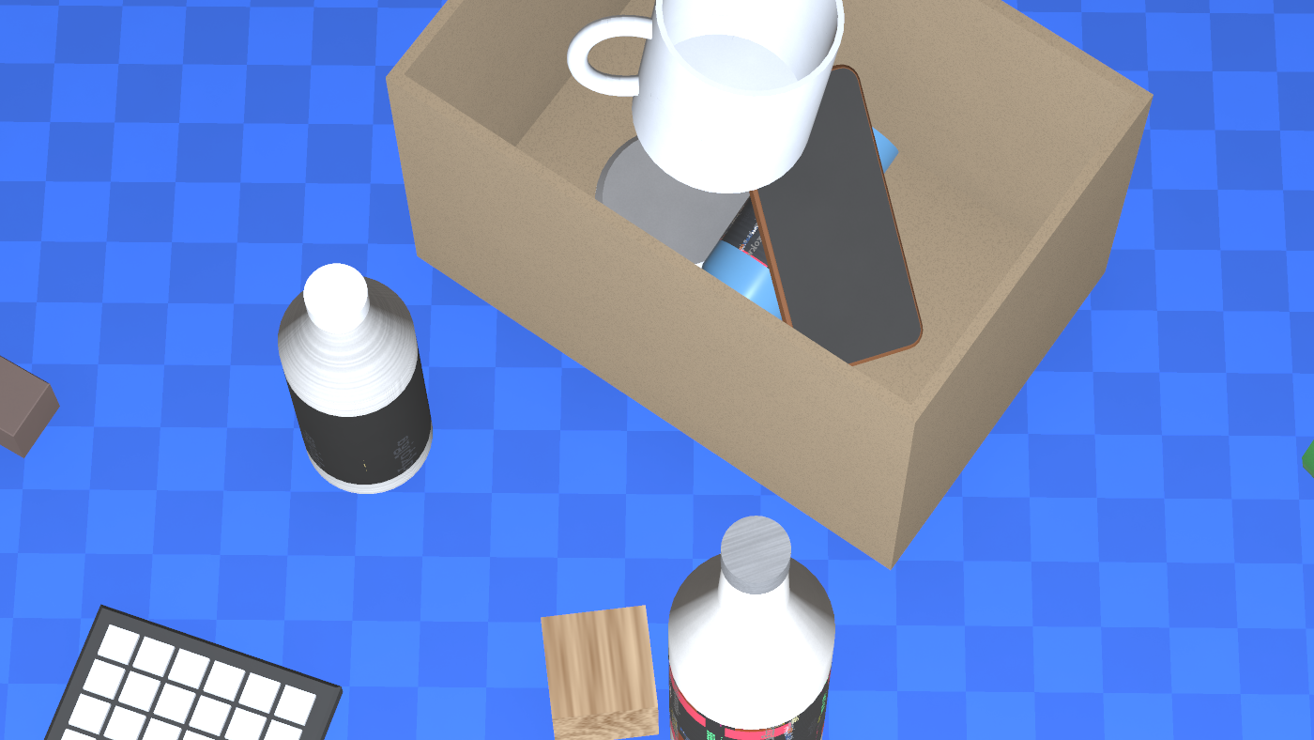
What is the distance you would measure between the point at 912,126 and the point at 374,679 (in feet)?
1.305

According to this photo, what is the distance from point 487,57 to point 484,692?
31.8 centimetres

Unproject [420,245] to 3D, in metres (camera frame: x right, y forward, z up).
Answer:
(-0.123, 1.957, 0.065)

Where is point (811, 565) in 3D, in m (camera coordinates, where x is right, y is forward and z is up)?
(0.079, 1.914, -0.100)

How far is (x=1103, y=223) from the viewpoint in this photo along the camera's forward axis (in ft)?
6.111

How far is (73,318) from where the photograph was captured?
1.965 metres

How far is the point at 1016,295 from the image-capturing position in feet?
5.748

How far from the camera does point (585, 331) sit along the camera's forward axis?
6.241ft

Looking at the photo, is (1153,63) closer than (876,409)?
No

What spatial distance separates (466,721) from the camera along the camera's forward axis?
188.6 cm

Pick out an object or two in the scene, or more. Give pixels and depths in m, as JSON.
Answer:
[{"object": "block", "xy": [601, 674], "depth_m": 1.840}, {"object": "mug", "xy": [708, 113], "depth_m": 1.746}]

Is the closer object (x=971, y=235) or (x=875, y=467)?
(x=875, y=467)

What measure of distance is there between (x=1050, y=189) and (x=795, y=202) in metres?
0.146

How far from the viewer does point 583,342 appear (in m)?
1.919

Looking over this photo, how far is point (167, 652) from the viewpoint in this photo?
6.176 ft

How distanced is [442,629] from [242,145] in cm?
29.1

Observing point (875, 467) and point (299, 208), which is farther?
point (299, 208)

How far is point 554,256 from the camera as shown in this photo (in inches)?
72.19
